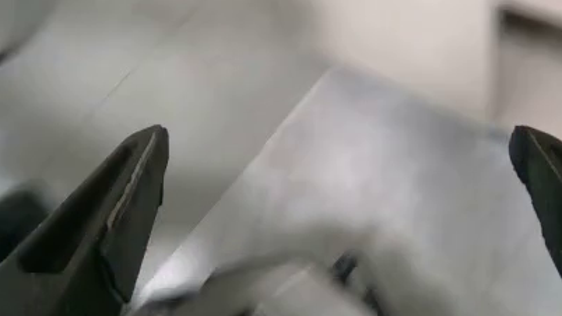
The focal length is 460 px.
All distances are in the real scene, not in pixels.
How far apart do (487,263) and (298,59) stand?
0.539m

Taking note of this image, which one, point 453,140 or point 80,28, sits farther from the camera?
point 453,140

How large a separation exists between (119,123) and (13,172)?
0.169m

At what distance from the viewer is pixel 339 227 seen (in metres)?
0.931

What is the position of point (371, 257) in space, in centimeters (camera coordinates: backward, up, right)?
(-87.5, -19.3, 17.6)

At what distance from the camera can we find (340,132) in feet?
3.346

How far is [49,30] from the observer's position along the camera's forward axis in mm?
623

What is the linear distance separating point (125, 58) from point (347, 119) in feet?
1.658

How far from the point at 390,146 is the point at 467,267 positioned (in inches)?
11.46

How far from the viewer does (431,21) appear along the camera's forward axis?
556mm

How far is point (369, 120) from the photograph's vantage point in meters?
1.002

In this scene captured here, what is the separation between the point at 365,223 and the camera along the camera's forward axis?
2.987 feet

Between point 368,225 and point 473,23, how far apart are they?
19.55 inches

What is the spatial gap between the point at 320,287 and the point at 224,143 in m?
0.399

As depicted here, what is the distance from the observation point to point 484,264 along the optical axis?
78.6cm

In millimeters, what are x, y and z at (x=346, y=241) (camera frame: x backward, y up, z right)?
(-912, -166, 133)

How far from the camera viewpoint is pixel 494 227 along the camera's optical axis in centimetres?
80.5

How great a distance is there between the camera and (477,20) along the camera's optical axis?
49.7cm

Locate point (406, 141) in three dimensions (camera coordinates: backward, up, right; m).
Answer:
(-0.944, 0.034, 0.265)
